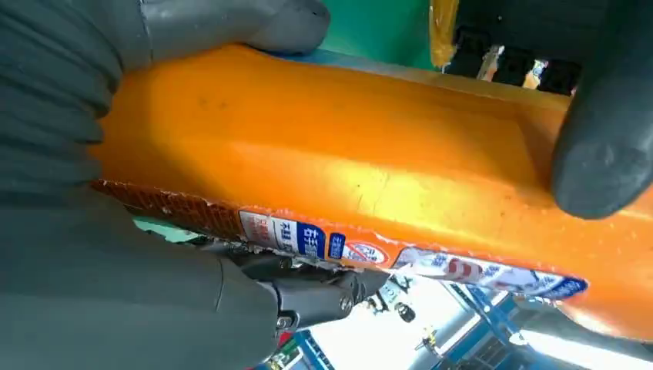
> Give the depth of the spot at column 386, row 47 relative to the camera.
That's 44.1 centimetres.
